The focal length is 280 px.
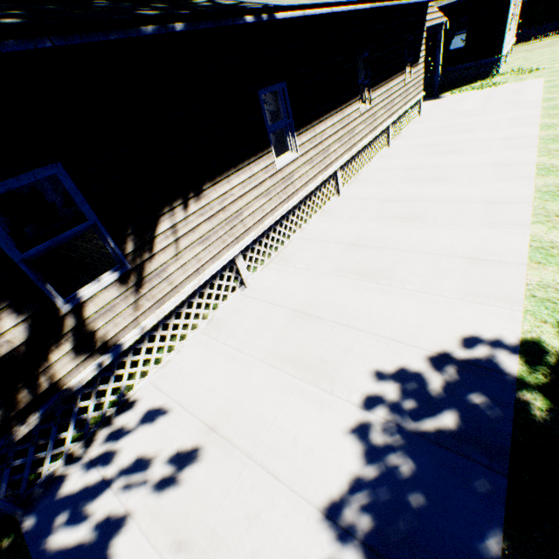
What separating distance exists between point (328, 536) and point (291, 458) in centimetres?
82

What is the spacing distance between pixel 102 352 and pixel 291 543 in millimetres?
3474

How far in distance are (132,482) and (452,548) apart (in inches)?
147

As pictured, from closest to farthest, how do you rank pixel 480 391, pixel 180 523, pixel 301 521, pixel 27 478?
pixel 301 521 → pixel 180 523 → pixel 480 391 → pixel 27 478

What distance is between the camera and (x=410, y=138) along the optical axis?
12.5m

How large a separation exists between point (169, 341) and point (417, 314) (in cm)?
474

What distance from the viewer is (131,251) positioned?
14.0 ft

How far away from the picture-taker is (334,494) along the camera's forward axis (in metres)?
3.07

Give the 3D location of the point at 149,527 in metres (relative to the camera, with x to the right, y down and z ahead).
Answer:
(-1.51, 2.89, 3.25)

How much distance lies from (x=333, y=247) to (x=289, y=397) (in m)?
4.04

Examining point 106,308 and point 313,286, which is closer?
point 106,308

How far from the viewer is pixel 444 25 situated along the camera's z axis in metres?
16.1

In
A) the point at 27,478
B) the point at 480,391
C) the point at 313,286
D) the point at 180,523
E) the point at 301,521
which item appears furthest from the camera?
the point at 313,286

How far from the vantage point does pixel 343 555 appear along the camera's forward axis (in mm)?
2684

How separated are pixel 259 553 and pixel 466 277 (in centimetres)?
513

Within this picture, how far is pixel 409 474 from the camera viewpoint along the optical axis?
3.05 meters

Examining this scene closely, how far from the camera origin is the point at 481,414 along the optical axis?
333 centimetres

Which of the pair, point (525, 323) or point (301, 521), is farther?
point (525, 323)

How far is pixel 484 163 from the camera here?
8656mm

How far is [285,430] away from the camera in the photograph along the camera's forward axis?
3.75m

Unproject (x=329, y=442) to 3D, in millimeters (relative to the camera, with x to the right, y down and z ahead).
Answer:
(629, 2040, 3500)

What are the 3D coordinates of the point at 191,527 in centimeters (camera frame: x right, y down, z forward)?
(-99, 280, 315)
